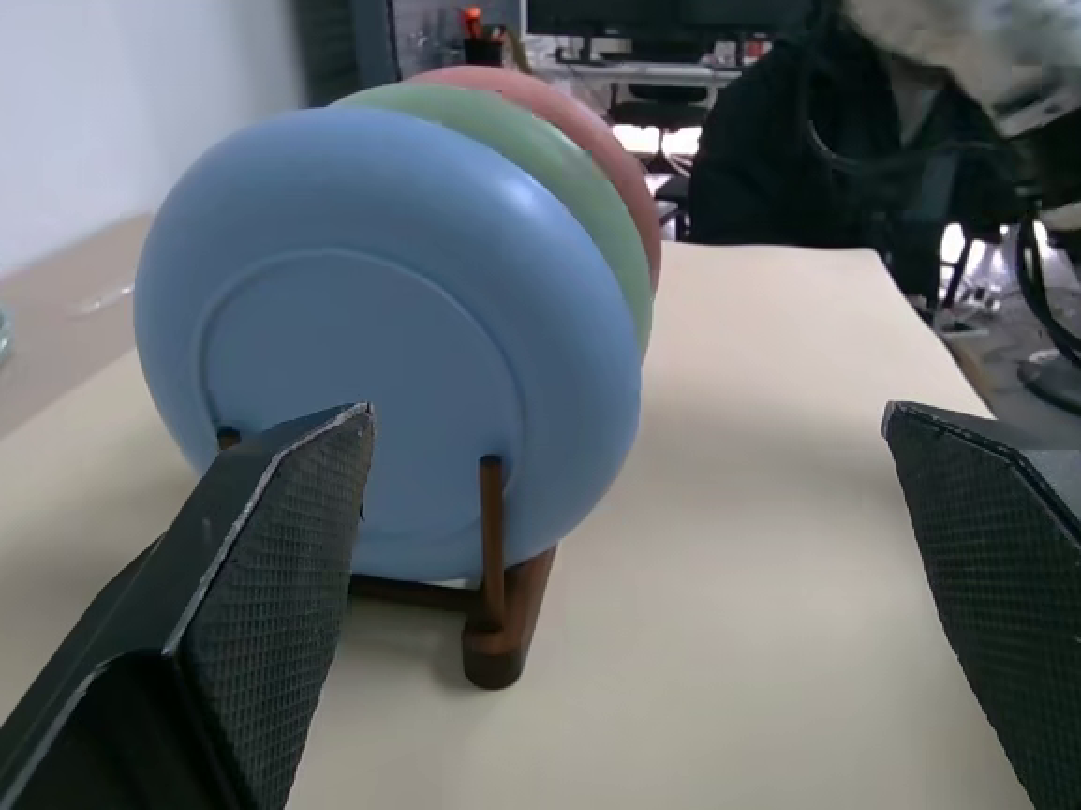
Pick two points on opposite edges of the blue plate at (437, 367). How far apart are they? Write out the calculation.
True span ≈ 17.4 cm
Endpoints: (171, 195), (611, 481)
Span in the image = √((611 - 171)² + (481 - 195)²) = 525 px
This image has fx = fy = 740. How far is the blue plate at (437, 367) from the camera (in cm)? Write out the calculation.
Distance = focal length · true span / span in the image = 740 · 17.4 / 525 = 24.5 cm
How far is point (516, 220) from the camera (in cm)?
21.3
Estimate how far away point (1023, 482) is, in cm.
7.2
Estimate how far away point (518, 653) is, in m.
0.28
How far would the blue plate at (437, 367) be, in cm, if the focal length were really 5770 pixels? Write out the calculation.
Distance = focal length · true span / span in the image = 5770 · 17.4 / 525 = 191.2 cm
